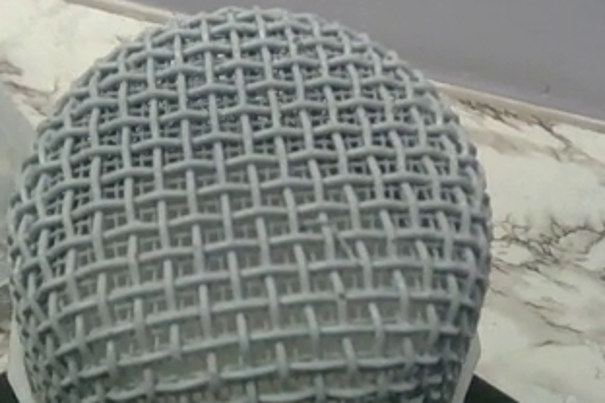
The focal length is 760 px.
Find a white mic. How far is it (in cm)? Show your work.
Position in the image: (251, 212)
Edge pixels: (12, 282), (485, 282)
Size in pixels = 485 − 12 = 473 px
True size ≈ 4.9 cm
Depth = focal length × true size / size in pixels = 760 × 4.9 / 473 = 7.9 cm
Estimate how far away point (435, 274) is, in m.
0.076
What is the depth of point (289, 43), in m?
0.085
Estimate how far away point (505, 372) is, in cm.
35.9
